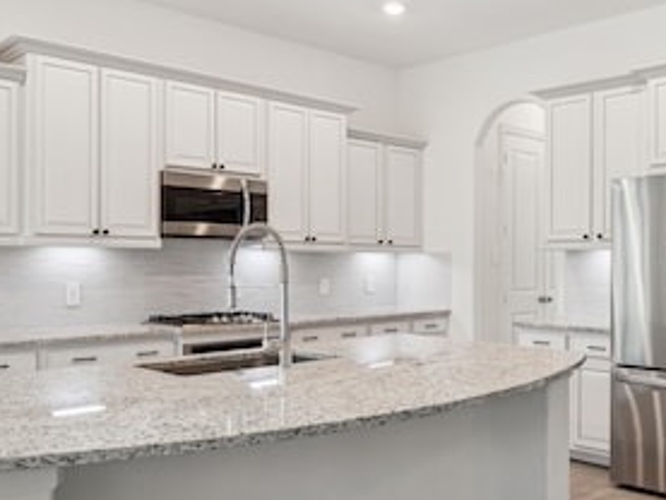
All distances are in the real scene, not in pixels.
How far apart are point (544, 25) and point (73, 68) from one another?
3.20 meters

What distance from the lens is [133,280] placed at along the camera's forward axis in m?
5.08

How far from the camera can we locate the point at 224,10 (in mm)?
5340

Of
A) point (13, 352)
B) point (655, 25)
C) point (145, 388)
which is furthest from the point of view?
point (655, 25)

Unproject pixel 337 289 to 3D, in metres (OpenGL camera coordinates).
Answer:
(0.07, -0.34, -6.18)

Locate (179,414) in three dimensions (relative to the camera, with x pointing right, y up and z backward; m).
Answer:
(-0.38, -0.43, -1.97)

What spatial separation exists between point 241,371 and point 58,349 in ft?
5.93

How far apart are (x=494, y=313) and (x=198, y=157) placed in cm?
278

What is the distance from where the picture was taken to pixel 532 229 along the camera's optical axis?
6637 mm

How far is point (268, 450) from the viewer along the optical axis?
7.97ft

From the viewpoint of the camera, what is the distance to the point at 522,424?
305 cm

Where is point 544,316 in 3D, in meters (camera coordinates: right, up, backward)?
(1.93, -0.60, -6.40)

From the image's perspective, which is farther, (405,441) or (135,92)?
(135,92)

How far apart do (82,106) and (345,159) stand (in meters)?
1.98

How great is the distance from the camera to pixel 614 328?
4.14 metres

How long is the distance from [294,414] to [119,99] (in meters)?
3.30

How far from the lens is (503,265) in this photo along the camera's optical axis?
6.35 metres

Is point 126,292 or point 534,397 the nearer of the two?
point 534,397

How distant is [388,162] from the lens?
6204 millimetres

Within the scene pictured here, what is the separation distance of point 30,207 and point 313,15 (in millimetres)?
2297

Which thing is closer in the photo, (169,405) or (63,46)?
(169,405)

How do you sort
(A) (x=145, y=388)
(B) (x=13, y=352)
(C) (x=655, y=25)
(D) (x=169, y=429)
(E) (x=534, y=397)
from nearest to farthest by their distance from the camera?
(D) (x=169, y=429) → (A) (x=145, y=388) → (E) (x=534, y=397) → (B) (x=13, y=352) → (C) (x=655, y=25)

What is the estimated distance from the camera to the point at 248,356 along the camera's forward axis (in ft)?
10.3
